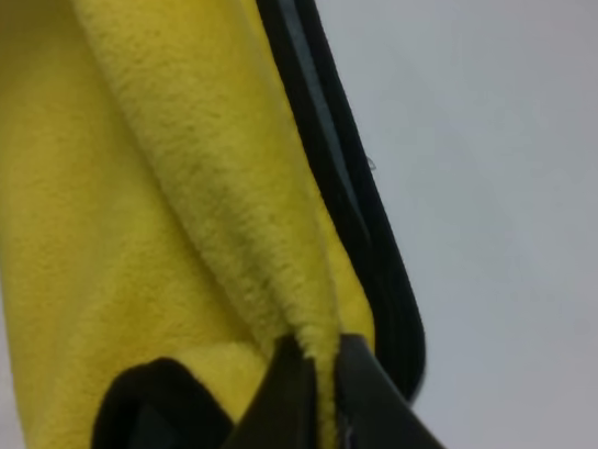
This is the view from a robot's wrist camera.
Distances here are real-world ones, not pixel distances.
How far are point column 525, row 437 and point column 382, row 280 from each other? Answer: 7.2 cm.
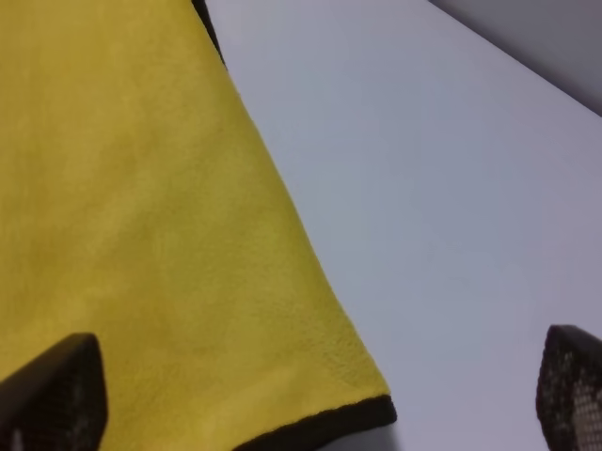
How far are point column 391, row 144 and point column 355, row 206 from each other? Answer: 4.5 cm.
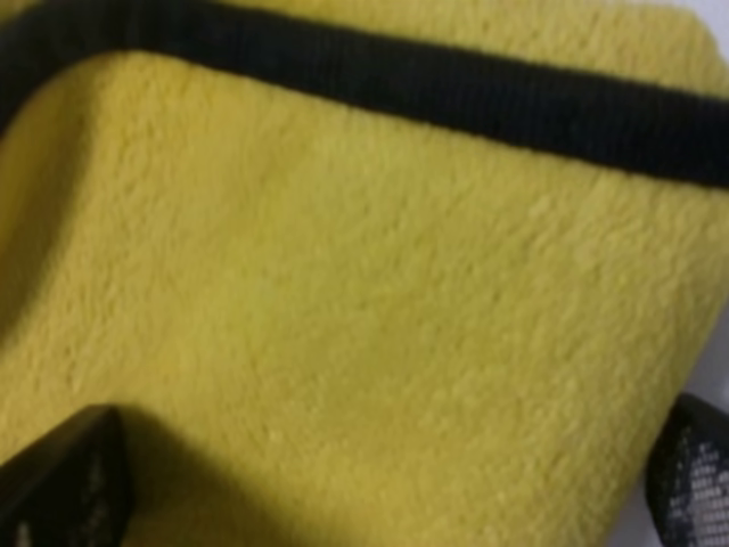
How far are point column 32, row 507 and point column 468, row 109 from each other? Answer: 7.6 cm.
